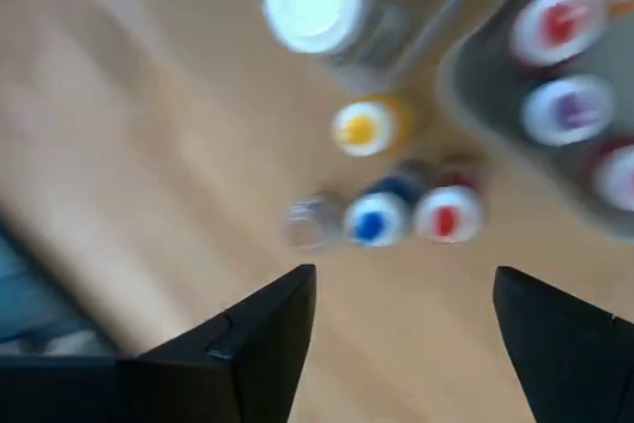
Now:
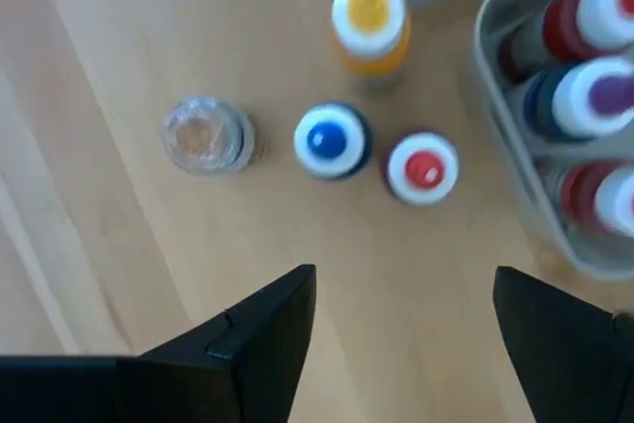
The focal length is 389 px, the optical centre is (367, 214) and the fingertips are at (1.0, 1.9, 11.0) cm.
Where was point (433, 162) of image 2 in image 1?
[447, 214]
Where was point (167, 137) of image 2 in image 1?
[284, 238]
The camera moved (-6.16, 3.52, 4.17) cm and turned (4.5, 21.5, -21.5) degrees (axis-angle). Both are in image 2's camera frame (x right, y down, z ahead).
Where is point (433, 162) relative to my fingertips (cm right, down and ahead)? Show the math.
Match in image 1: (447, 214)
Lens distortion: small
With the camera's turn undone = (447, 214) rotated by (-4.5, -21.5, 21.5) degrees = (291, 246)
Parallax in x = 291 - 433 = -142 px
Pixels from centre = 291 - 367 = -76 px
Depth = (focal length · move right - pixels from centre · move ahead) / parallax = (389 · (-6.16) - (-76) · 4.17) / (-142) = (-2396.24 - (-316.92)) / (-142) = -2079.32 / (-142) = 14.6 cm
Right of the camera = (x - centre x) · depth / focal length = (433 - 367) · 14.6 / 389 = 2.5 cm
Down from the camera = (y - centre y) · depth / focal length = (162 - 214) · 14.6 / 389 = -2.0 cm
Offset = (right, down, depth) - fingertips = (2.5, -2.0, 14.6) - (1.0, 1.9, 11.0) = (1.5, -3.9, 3.6) cm
Would closing now pinch that exact spot? no
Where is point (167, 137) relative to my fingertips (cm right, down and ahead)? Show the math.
Match in image 1: (284, 238)
Lens distortion: small
With the camera's turn undone = (284, 238) rotated by (-4.5, -21.5, 21.5) degrees = (102, 207)
Parallax in y = 207 - 137 = 70 px
Pixels from centre = 207 - 214 = -7 px
Depth = (focal length · move down - pixels from centre · move ahead) / parallax = (389 · 3.52 - (-7) · 4.17) / 70 = (1369.28 - (-29.19)) / 70 = 1398.47 / 70 = 20.0 cm
Right of the camera = (x - centre x) · depth / focal length = (167 - 367) · 20.0 / 389 = -10.3 cm
Down from the camera = (y - centre y) · depth / focal length = (137 - 214) · 20.0 / 389 = -4.0 cm
Offset = (right, down, depth) - fingertips = (-10.3, -4.0, 20.0) - (1.0, 1.9, 11.0) = (-11.3, -5.9, 9.0) cm
Would closing now pinch that exact spot? no
